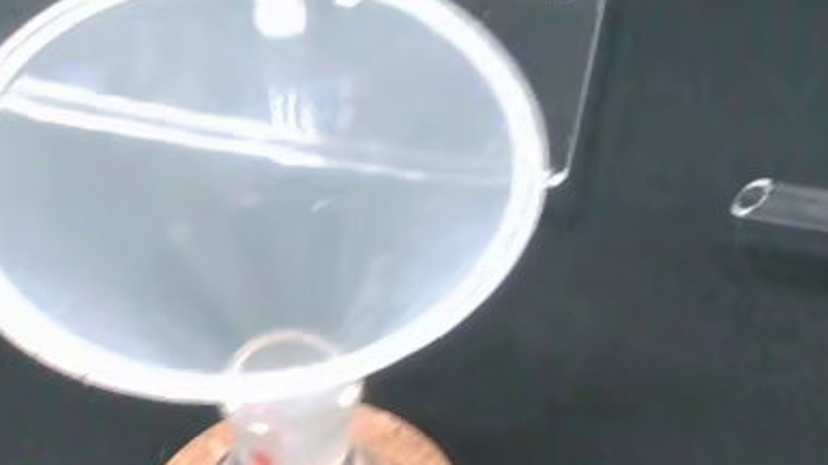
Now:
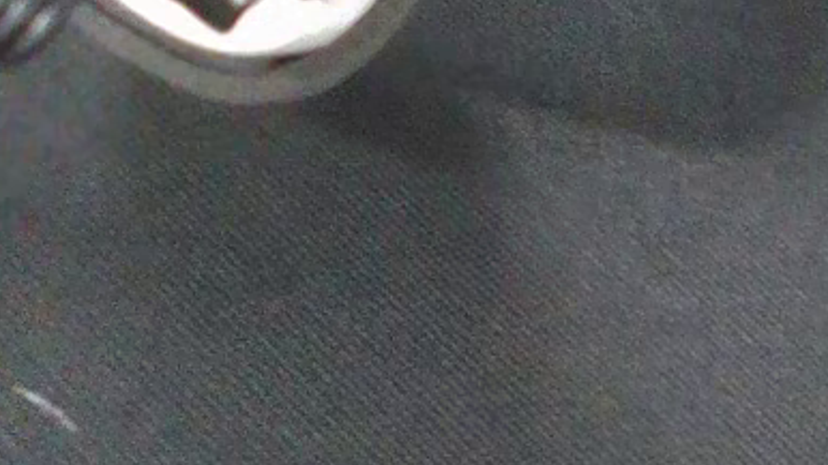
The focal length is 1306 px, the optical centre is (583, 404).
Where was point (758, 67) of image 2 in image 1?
out of view
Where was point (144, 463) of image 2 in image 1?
out of view
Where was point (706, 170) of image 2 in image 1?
out of view
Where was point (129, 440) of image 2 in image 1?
out of view
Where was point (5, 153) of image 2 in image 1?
out of view
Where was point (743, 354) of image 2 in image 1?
out of view
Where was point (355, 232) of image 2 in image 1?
out of view
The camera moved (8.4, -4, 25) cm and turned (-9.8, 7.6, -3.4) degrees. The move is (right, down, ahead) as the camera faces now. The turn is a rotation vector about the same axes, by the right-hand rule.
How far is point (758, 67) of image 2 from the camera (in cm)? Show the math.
Match in image 1: out of view, so can't triangulate
Depth ~ 14.3 cm
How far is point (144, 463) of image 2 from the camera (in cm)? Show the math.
Match in image 1: out of view, so can't triangulate
Depth ~ 11.5 cm
